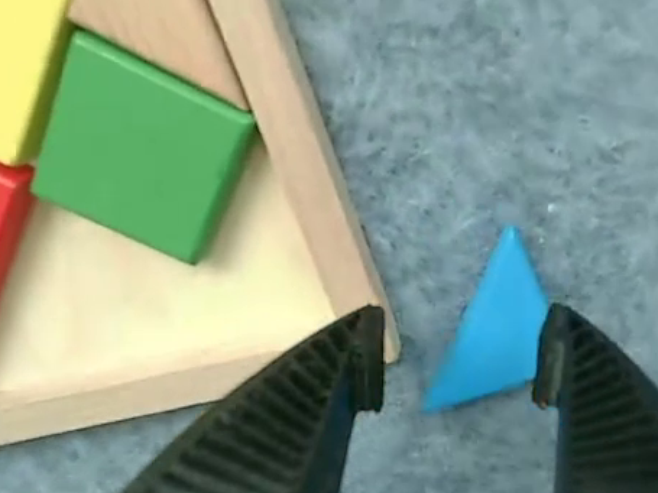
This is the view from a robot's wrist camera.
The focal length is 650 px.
Query: Does the width of the green square exceed 2.4 cm?
A. Yes
B. No
Result: A
Query: Estimate the distance from the camera to the green square.
A. 12 cm
B. 23 cm
Result: A
